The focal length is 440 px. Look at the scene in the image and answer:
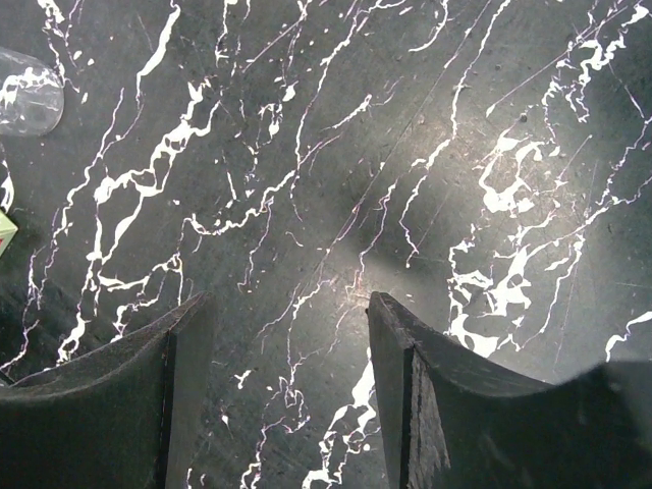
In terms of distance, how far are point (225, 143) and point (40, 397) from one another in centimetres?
23.7

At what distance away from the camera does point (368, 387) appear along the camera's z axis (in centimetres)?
27.3

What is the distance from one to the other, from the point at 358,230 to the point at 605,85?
14.5 centimetres

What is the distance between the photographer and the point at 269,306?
0.926 feet

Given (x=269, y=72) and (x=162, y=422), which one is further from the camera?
(x=269, y=72)

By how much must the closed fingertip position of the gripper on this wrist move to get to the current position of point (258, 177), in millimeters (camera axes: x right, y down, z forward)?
(-30, -60, 124)

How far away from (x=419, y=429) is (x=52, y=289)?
0.331 m

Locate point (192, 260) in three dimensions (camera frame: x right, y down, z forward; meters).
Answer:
(-0.090, 0.011, 0.292)

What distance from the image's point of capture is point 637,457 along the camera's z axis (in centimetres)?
3.3

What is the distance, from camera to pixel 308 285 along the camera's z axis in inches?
10.79

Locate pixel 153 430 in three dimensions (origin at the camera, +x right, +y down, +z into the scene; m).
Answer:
(-0.035, 0.037, 0.086)

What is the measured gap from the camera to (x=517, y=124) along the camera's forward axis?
23.4 cm

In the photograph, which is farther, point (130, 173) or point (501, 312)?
point (130, 173)

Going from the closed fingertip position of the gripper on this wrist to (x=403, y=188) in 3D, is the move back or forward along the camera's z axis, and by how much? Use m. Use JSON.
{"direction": "forward", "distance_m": 0.104}

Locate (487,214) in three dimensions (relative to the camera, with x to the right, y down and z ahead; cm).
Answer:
(8.8, -1.6, 24.3)

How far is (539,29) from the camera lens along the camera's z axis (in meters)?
0.226

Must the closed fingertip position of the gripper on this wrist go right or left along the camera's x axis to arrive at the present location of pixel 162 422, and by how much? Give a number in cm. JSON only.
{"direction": "left", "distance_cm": 2.2}

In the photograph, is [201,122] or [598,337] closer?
[598,337]

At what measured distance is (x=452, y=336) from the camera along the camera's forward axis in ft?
0.841

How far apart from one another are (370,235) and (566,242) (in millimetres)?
104

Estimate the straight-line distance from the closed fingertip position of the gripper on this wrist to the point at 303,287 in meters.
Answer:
0.126

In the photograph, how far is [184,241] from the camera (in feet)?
0.956

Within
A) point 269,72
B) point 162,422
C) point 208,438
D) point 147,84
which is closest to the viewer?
point 162,422

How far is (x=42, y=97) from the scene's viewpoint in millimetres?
281

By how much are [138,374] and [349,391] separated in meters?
0.215

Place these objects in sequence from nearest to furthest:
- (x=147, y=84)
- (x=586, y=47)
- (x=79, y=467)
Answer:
1. (x=79, y=467)
2. (x=586, y=47)
3. (x=147, y=84)
